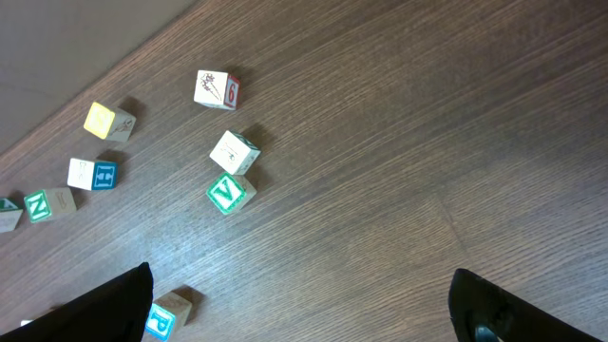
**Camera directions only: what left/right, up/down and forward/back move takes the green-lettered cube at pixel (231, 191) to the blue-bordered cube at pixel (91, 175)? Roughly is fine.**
15 centimetres left, then 1 centimetre up, then 3 centimetres forward.

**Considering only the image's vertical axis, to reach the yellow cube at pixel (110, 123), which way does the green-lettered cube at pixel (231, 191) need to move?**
Up.

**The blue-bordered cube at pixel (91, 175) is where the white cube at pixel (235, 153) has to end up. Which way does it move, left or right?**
Left.

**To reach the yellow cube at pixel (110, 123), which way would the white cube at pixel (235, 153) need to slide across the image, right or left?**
Left.

